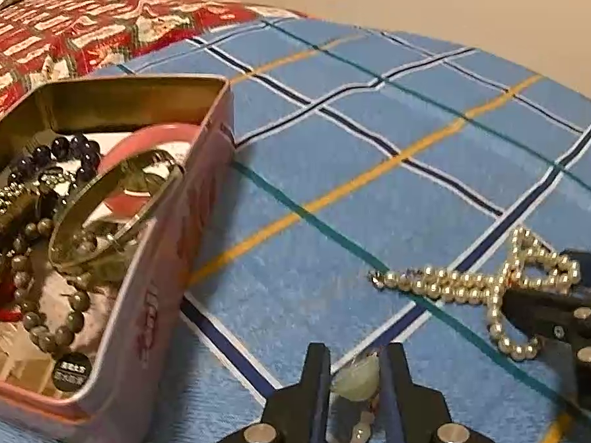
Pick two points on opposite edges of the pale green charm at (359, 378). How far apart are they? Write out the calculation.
True span ≈ 1.4 cm
Opposite edges: (350, 364), (372, 398)
Apparent span = √((372 - 350)² + (398 - 364)²) = 40 px
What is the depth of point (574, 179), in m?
0.25
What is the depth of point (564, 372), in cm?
15.5
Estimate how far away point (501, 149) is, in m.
0.27
